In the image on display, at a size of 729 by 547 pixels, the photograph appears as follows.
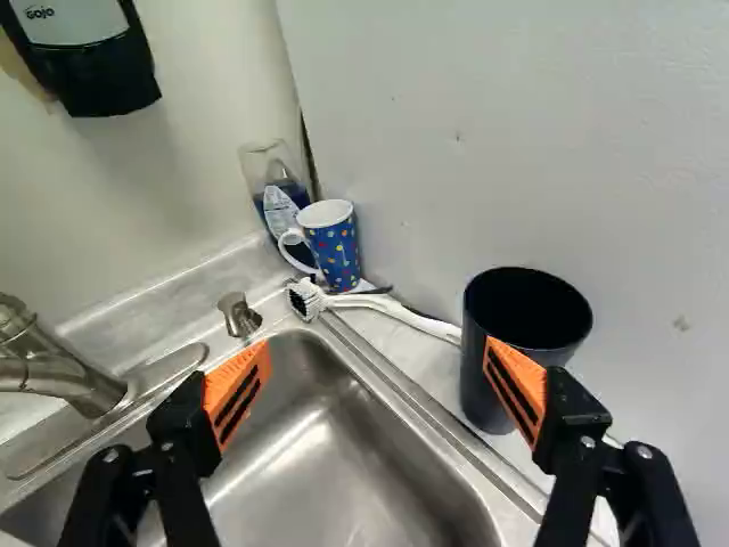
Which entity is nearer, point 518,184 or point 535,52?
point 535,52

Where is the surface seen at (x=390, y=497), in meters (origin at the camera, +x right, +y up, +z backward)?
(0.022, -0.323, -0.410)

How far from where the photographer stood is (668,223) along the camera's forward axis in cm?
16.3

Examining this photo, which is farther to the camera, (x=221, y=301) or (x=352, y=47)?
(x=221, y=301)

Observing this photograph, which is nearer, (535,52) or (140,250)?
(535,52)

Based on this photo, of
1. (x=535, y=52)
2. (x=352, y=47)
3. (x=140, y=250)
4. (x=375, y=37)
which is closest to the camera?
(x=535, y=52)

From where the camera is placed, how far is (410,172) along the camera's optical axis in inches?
11.84

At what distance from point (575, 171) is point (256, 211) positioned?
0.466m

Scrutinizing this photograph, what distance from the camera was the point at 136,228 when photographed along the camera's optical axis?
1.254 ft

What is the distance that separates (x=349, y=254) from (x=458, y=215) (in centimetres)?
20.1

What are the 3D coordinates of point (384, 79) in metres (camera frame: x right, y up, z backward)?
(0.009, 0.203, -0.266)

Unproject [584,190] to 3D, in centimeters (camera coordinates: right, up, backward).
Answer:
(14.6, 6.6, -18.8)

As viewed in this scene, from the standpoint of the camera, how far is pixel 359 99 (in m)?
0.305

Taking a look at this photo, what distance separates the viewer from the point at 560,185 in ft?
0.648

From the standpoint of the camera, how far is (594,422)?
98mm

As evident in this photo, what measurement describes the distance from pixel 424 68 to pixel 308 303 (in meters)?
0.316

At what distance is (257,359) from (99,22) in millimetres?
333

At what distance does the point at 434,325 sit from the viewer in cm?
37.7

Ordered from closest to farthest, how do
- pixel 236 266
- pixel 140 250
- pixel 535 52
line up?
1. pixel 535 52
2. pixel 140 250
3. pixel 236 266

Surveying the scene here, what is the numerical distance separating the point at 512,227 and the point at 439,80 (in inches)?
5.50

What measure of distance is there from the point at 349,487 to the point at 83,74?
59.6cm

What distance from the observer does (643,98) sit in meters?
0.145

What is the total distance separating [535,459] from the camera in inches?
4.80
